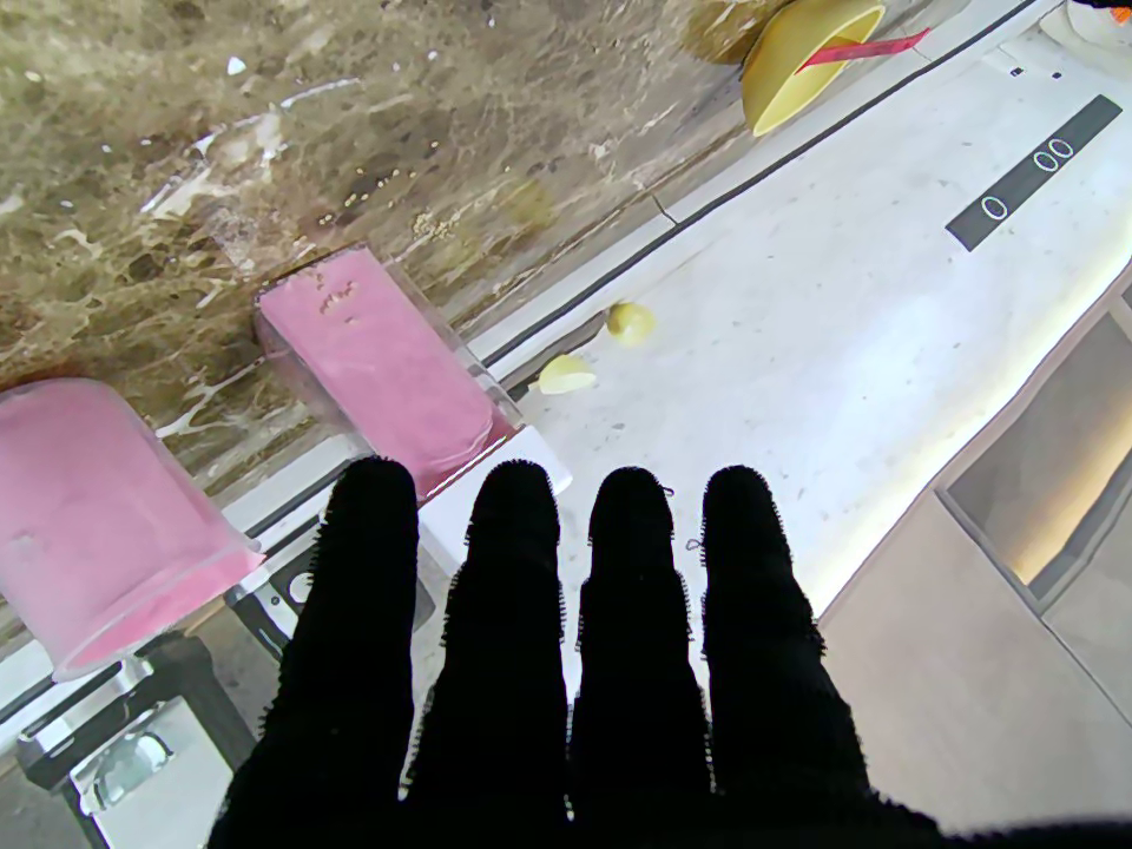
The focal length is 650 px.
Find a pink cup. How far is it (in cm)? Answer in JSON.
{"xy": [72, 520], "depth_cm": 19.1}
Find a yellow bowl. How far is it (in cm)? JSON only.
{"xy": [796, 46], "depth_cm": 36.6}
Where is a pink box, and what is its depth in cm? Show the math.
Position in the image: (383, 366)
Edges: (295, 270), (466, 470)
Apparent span = sqrt((466 - 295)^2 + (470 - 270)^2) = 263 px
Actual span: about 10.2 cm
Distance from the camera = focal length * actual span / apparent span = 650 * 10.2 / 263 = 25.2 cm
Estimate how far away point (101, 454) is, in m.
0.202
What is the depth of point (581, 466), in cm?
50.9
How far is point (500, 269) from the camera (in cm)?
42.1
